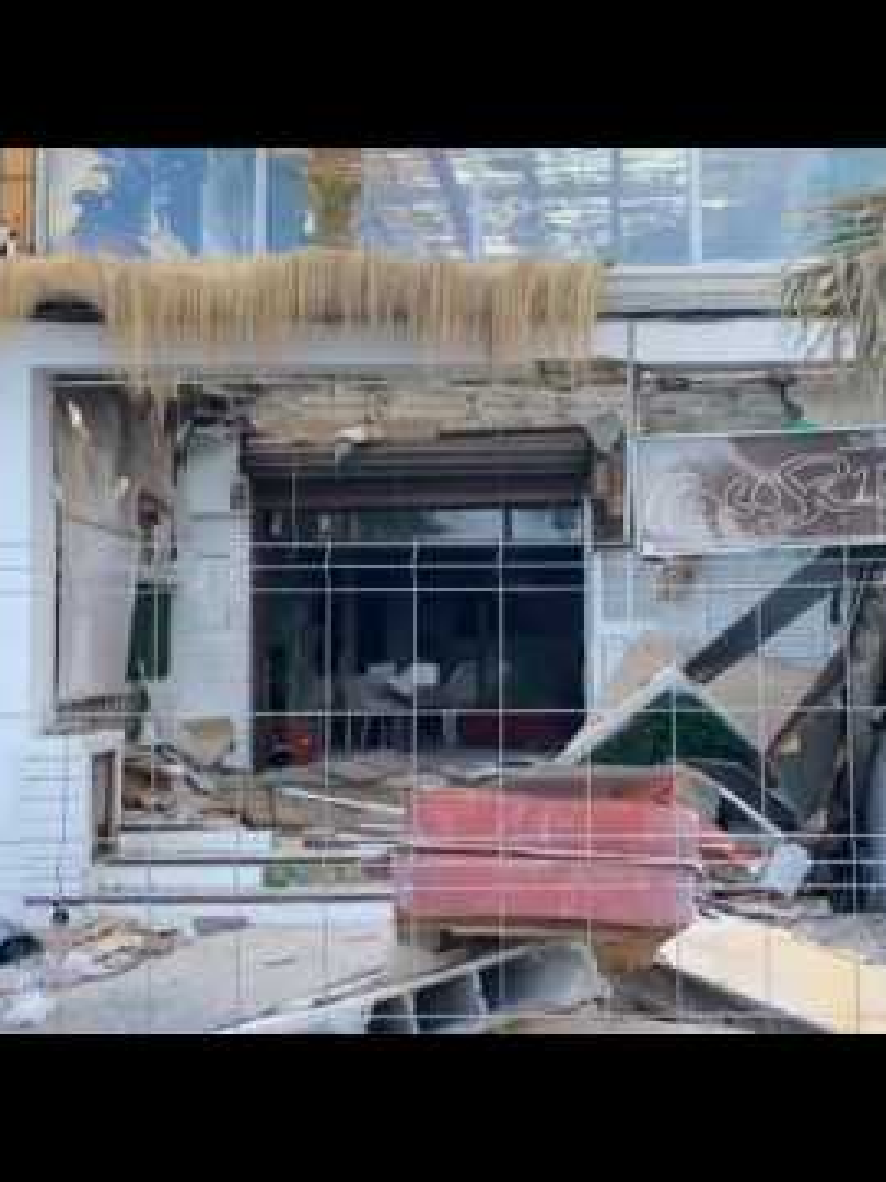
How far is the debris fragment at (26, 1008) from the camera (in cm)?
653.9
